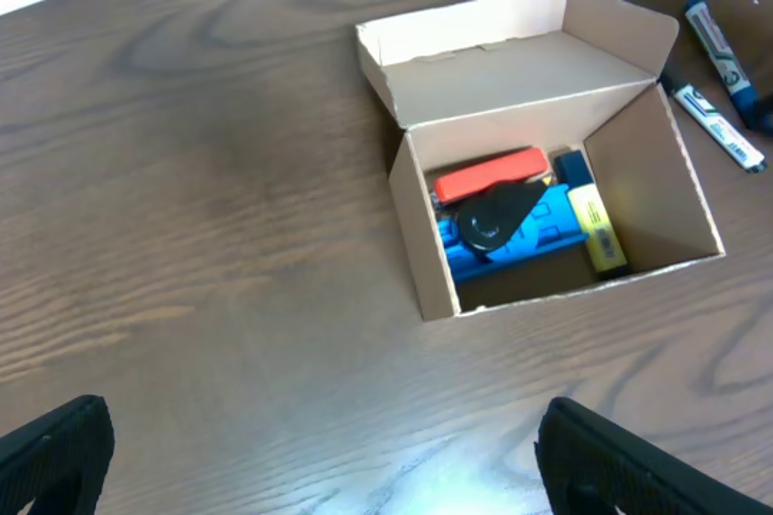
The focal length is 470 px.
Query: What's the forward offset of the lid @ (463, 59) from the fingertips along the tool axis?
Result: 37.9 centimeters
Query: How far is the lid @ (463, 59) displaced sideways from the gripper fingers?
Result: 12.7 centimeters to the right
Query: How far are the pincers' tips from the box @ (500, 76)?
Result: 36.3 centimeters
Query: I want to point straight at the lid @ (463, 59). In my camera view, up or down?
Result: up
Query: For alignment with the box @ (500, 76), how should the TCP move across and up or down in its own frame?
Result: 14.5 centimeters to the right, 3.9 centimeters up
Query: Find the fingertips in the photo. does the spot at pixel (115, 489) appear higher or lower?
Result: lower
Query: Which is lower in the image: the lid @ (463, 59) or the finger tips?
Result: the finger tips
